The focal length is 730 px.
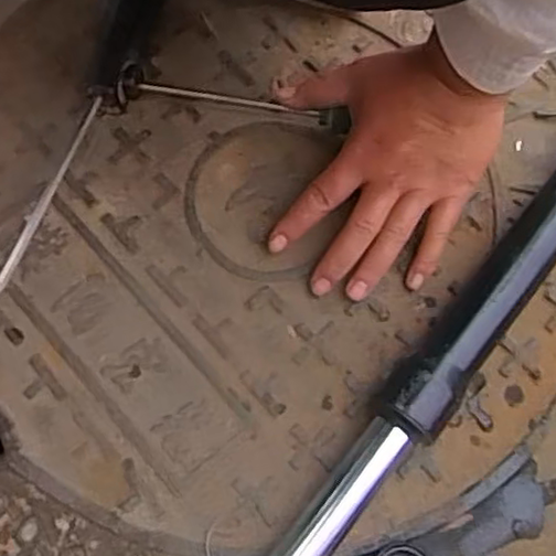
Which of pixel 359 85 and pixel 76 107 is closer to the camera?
pixel 359 85

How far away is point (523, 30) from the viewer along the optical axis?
353 millimetres

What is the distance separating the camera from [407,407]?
15.98 inches

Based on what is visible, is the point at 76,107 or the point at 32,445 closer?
the point at 32,445

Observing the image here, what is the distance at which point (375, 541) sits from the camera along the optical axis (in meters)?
0.424

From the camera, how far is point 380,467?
16.14 inches

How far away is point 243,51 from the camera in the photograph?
1.719 feet

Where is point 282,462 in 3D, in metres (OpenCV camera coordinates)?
(0.003, 0.111, 0.438)

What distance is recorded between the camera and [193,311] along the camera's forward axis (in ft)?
1.529

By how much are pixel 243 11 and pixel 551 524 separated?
39.8 cm

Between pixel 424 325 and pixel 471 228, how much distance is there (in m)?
0.074

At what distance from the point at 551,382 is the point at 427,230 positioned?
122 millimetres

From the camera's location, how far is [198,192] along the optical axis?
48.9 centimetres

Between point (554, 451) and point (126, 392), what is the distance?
10.36 inches

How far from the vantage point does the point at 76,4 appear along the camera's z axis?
533mm

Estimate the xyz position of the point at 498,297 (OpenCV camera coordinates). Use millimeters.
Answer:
(130, 11, 430)

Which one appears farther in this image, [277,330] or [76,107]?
[76,107]

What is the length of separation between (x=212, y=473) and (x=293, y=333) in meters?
0.099

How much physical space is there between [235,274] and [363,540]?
0.180m

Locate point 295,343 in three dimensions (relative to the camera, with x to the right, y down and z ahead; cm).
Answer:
(1.1, 4.1, 46.1)

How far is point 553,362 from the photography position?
1.492 ft
